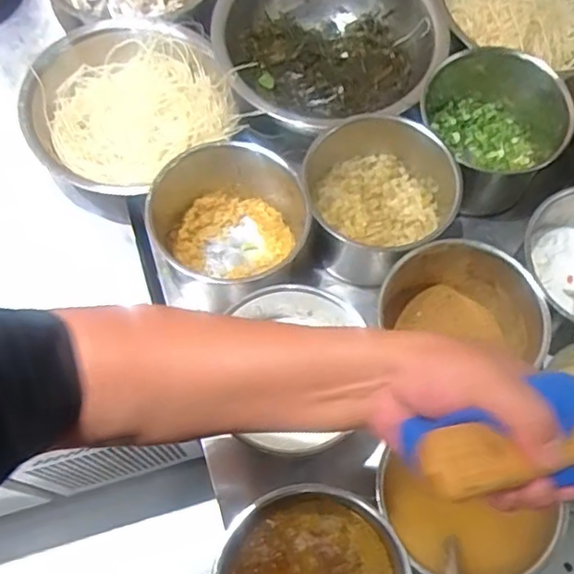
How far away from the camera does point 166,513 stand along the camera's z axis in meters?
1.380

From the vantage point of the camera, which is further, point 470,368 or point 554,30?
point 554,30

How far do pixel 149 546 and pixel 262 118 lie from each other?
1029 millimetres

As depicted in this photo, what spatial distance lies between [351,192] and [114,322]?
1.504ft

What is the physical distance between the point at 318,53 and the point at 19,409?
672mm

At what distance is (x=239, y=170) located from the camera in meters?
0.746

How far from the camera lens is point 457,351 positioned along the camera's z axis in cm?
32.9

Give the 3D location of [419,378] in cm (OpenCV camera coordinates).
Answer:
(7.3, 5.1, 33.5)

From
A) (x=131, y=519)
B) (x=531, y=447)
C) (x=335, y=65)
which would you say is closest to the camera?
(x=531, y=447)

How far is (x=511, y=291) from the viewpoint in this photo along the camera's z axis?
71.2cm

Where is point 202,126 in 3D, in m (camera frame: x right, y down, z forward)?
(-0.102, -0.191, 0.773)

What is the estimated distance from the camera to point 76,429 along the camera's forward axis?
0.367 m

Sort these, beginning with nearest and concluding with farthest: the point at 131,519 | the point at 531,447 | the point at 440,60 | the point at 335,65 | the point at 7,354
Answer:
the point at 531,447 → the point at 7,354 → the point at 440,60 → the point at 335,65 → the point at 131,519

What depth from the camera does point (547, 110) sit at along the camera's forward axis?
2.753ft

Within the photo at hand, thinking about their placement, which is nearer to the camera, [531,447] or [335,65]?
[531,447]

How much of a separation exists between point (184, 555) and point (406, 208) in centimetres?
98.7

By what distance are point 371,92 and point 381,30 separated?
104 millimetres

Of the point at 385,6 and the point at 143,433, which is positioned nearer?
the point at 143,433

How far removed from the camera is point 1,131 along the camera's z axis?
2.704ft

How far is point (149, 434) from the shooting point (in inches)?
14.99

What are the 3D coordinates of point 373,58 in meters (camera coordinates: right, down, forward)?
(0.117, -0.304, 0.872)

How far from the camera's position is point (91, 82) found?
82.9cm

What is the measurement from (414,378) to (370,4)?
2.240ft
